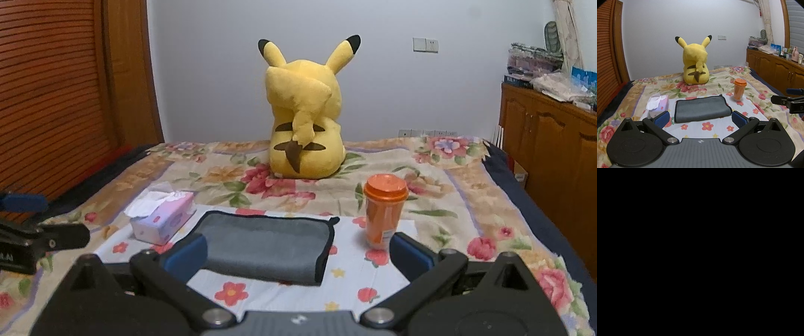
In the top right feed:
(1) Guess how far the towel at 702,109 is from the lens. Give it in centimetres. A rough figure will do. Number only.
Solution: 51
(2) Which sits closer to the camera, the point at 689,14 or the point at 724,61, in this frame?
Solution: point at 689,14
(3) Between the towel at 702,109 and the point at 689,14, how far is it in centimetres? A rough figure will do. Number only.
Solution: 164
(4) How far is the point at 740,43 from where the picture was taken in centimetres? A rough figure will do. Number only.
Solution: 171
